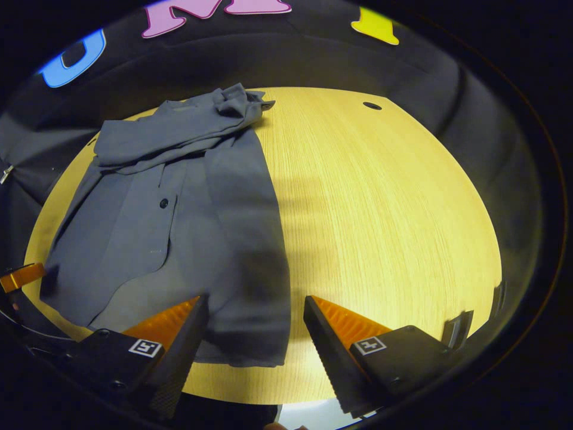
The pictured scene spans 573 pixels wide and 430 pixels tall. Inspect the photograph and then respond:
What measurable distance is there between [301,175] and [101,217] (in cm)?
31.5

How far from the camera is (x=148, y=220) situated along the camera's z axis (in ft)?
0.64

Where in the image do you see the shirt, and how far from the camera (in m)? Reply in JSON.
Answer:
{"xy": [181, 227], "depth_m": 0.192}

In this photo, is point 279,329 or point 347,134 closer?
point 279,329

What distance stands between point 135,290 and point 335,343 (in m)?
0.20

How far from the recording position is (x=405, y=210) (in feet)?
0.74

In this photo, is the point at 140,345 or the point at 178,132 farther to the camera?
the point at 178,132

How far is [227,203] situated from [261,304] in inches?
5.14

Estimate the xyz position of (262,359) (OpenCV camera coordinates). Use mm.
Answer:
(-13, 140, 119)

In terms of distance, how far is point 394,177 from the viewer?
26.2 centimetres

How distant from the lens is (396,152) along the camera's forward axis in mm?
306

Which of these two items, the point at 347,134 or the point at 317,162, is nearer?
the point at 317,162

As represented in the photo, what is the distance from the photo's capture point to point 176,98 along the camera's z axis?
0.43 metres

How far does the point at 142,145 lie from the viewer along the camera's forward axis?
22.9 centimetres

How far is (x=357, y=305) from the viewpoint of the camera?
15.9 centimetres

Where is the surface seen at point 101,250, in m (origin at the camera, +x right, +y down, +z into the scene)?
(-0.246, 0.054, 0.162)

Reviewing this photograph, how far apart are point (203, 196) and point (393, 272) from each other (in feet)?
0.80

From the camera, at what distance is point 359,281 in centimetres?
17.3
